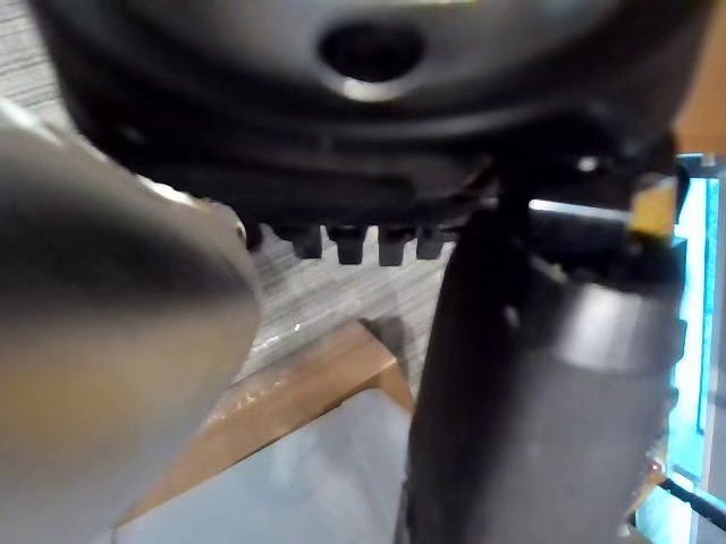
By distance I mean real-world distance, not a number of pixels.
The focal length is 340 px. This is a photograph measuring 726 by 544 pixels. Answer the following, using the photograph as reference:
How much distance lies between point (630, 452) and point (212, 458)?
597mm

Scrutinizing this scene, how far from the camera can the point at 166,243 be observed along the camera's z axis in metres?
0.076

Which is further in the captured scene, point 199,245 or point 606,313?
point 199,245

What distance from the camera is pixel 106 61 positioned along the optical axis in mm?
39

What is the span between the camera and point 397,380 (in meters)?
0.589

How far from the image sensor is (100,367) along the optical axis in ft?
0.259

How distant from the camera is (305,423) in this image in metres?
0.520

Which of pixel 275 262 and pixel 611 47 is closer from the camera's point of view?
pixel 611 47

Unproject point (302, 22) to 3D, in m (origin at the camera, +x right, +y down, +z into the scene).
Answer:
(-0.008, -0.028, 0.035)

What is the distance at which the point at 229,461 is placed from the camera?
493 mm

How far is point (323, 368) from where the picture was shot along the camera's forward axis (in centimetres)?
62.4

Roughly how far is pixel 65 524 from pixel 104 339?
0.050 metres

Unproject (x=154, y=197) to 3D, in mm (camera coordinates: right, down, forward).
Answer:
(-55, -23, 83)

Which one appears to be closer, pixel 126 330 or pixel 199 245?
pixel 126 330

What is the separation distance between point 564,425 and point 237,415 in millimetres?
643

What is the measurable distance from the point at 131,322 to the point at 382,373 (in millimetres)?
540

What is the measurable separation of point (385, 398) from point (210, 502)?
0.265 m

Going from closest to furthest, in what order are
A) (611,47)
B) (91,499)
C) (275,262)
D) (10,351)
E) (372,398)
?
(611,47), (10,351), (91,499), (372,398), (275,262)

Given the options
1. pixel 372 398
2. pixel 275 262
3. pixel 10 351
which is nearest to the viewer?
pixel 10 351

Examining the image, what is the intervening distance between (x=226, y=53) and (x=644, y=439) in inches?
2.70

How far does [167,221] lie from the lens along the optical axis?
82 millimetres

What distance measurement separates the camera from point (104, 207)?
0.061 m

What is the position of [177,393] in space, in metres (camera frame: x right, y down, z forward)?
(-0.065, 0.034, 0.109)
